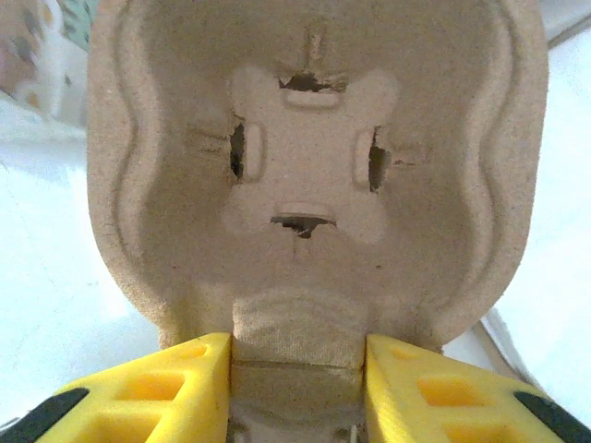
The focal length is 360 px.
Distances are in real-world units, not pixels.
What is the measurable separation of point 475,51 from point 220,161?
68 mm

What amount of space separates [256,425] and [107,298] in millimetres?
153

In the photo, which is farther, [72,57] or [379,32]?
[72,57]

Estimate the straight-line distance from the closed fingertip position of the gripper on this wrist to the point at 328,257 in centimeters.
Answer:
2.5

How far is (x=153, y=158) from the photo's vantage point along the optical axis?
0.266 ft

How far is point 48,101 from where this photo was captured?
5.60 inches

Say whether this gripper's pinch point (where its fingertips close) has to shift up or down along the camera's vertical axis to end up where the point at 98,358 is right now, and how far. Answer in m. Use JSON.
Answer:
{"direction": "down", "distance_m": 0.044}

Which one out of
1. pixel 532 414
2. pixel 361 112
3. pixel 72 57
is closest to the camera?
pixel 532 414

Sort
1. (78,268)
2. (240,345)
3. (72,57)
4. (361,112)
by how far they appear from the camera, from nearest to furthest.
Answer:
1. (240,345)
2. (361,112)
3. (72,57)
4. (78,268)

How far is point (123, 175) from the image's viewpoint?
0.263ft

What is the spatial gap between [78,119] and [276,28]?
11.9cm

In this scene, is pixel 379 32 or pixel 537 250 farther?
pixel 537 250

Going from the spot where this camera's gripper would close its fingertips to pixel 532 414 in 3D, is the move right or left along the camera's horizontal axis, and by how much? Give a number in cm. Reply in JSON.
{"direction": "right", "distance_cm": 3.7}

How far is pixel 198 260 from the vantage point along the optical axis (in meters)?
0.093

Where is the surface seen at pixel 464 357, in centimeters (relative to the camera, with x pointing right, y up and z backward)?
(10.4, -8.2, -21.8)

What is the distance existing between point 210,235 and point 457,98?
71mm

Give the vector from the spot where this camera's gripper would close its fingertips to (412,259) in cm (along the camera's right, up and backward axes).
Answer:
(3.0, 2.4, 0.0)

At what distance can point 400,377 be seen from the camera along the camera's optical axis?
0.225ft

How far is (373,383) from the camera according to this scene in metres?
0.078

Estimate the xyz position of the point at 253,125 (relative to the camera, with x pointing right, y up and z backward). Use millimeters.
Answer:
(-12, 29, -108)

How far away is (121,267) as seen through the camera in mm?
82

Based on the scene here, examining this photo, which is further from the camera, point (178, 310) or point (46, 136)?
point (46, 136)

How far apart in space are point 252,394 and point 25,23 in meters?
0.146

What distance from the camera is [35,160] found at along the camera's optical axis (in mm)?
197

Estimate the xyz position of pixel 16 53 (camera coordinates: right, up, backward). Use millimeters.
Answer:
(-95, 58, -123)

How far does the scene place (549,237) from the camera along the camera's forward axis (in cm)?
17.5
